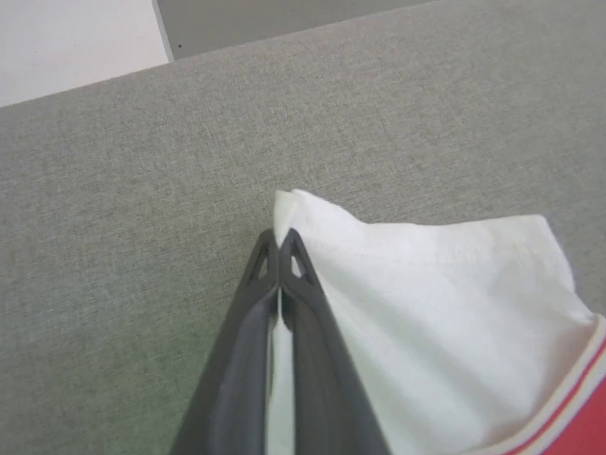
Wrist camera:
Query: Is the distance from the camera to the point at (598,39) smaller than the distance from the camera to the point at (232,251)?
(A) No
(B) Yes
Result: (A) No
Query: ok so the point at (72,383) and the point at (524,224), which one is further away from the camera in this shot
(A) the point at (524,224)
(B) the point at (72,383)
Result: (A) the point at (524,224)
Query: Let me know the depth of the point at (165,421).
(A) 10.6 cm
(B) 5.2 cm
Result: (A) 10.6 cm
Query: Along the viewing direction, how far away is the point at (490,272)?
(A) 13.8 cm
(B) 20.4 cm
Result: (A) 13.8 cm
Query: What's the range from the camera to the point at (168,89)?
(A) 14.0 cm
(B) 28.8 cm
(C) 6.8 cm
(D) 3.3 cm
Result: (A) 14.0 cm
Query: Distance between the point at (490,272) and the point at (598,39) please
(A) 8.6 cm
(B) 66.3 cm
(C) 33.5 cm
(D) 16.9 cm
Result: (D) 16.9 cm
